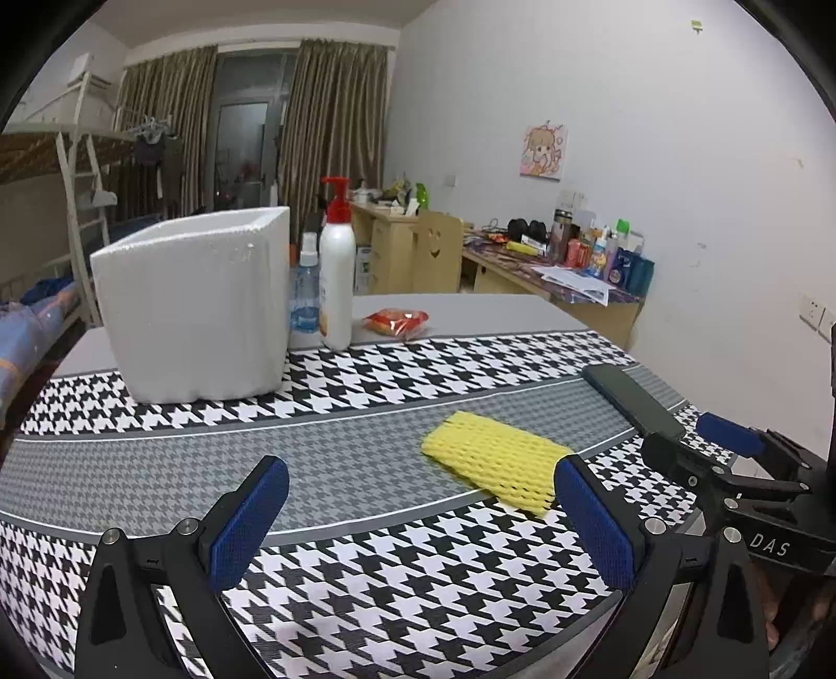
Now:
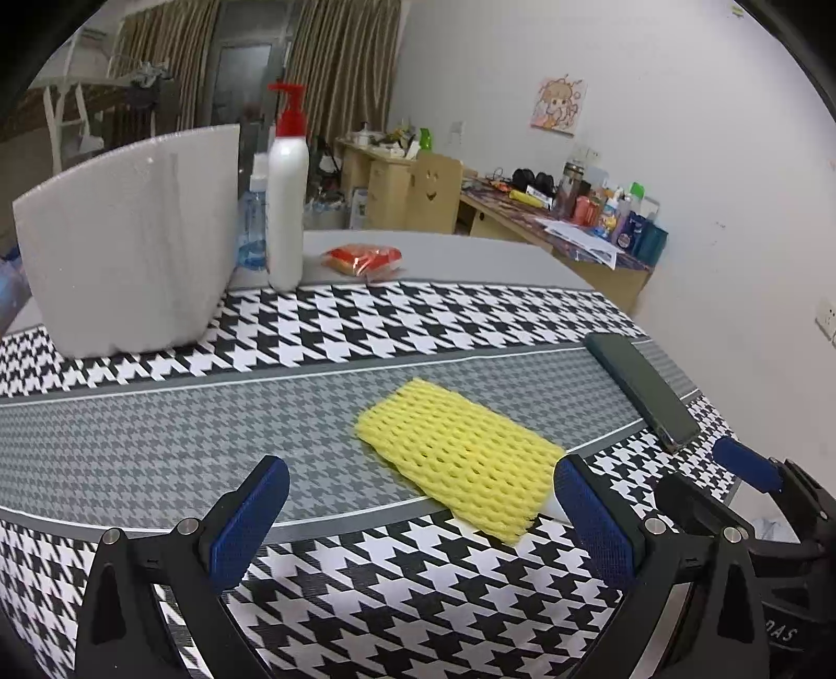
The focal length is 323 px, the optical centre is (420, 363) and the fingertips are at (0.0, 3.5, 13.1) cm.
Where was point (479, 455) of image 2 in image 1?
[512, 455]
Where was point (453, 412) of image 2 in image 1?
[490, 430]
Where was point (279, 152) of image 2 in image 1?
[332, 236]
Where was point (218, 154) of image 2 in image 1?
[280, 233]
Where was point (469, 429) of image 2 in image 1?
[502, 440]
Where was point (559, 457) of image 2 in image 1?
[563, 456]
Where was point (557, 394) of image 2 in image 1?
[563, 415]
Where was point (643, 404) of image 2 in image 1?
[633, 417]
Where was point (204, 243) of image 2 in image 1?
[277, 310]
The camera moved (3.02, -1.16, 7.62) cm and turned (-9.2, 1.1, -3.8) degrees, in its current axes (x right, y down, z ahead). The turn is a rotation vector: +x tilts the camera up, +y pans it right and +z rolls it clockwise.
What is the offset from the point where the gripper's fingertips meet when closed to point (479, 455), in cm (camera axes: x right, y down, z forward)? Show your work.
Match in image 1: (512, 455)
Lens distortion: too large to triangulate
Estimated depth ≈ 16.2 cm
Right of the camera ≈ 3.1 cm
Down from the camera ≈ 4.8 cm
Offset = (right, down, depth) − fingertips = (3.1, 4.8, 16.2) − (0.0, 3.5, 13.1) = (3.1, 1.3, 3.1) cm
If I closed now, would that point be between the fingertips? no
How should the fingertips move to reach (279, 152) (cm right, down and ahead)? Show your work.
Match in image 1: (332, 236)
Lens distortion: too large to triangulate
Estimated depth ≈ 20.1 cm
Right of the camera ≈ -11.4 cm
Down from the camera ≈ -17.0 cm
Offset = (right, down, depth) − fingertips = (-11.4, -17.0, 20.1) − (0.0, 3.5, 13.1) = (-11.4, -20.5, 7.0) cm
If I closed now, would that point be between the fingertips? no
